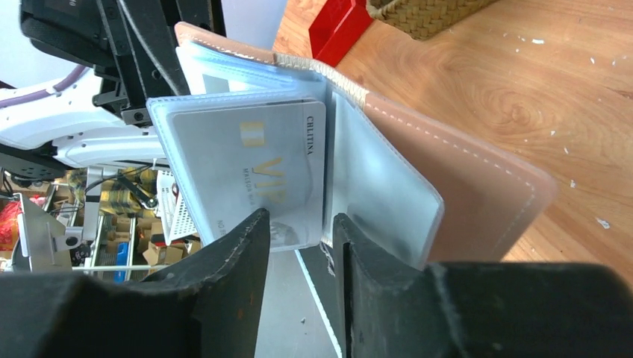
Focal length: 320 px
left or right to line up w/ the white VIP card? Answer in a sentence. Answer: To center on the white VIP card, the arm must translate left.
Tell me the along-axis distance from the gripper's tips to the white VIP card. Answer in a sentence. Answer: In the gripper's forward direction, the gap from the tips to the white VIP card measures 0.6 centimetres.
